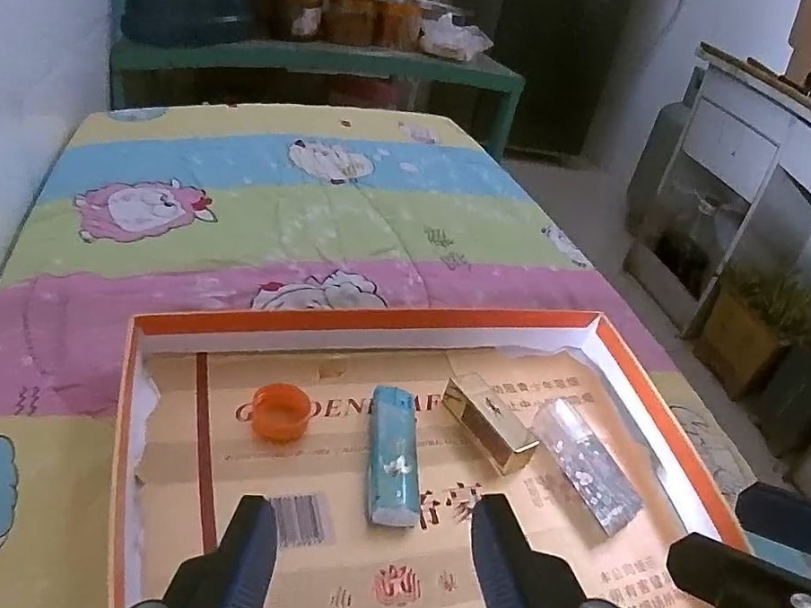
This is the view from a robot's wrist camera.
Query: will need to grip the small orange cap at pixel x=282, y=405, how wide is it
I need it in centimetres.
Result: 3.0 centimetres.
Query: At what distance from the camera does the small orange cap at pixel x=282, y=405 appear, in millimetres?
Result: 280 millimetres.
